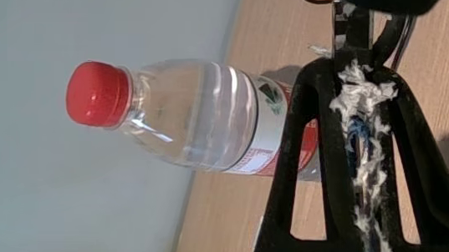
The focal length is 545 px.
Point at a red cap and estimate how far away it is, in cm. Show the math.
Location: (98, 94)
Opposite edges: (66, 90), (129, 99)
Span in the image = √((129 - 66)² + (99 - 90)²) = 64 px
Actual span ≈ 3.2 cm
Depth = focal length × actual span / span in the image = 545 × 3.2 / 64 = 27.2 cm
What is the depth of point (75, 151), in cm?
45.0
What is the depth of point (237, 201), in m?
0.489
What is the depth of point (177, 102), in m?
0.293
